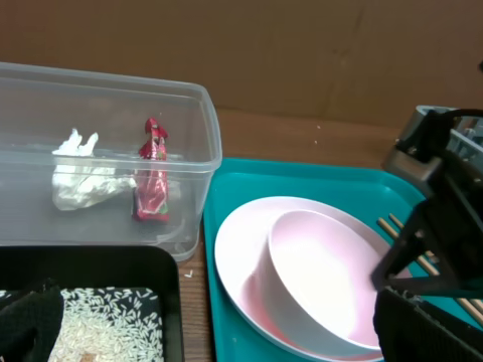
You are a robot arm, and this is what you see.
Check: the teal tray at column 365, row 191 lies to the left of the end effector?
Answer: No
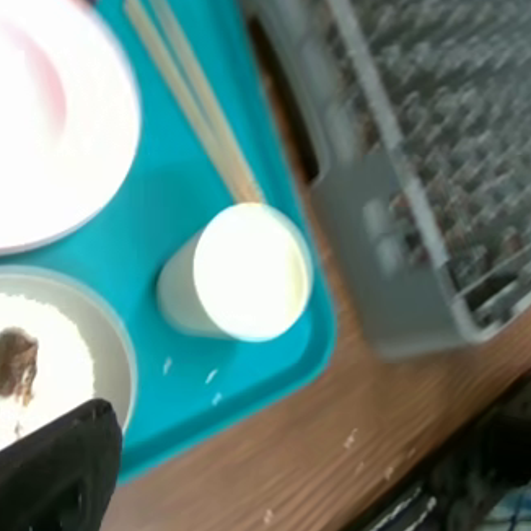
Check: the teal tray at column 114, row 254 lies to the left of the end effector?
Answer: Yes
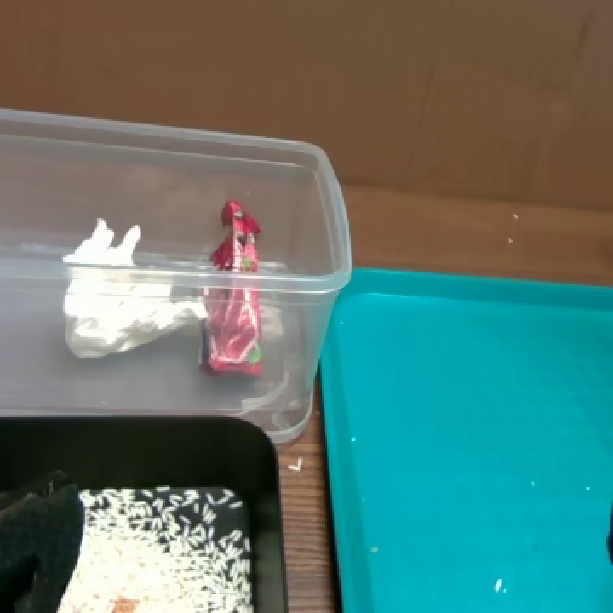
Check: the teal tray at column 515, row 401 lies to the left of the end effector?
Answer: No
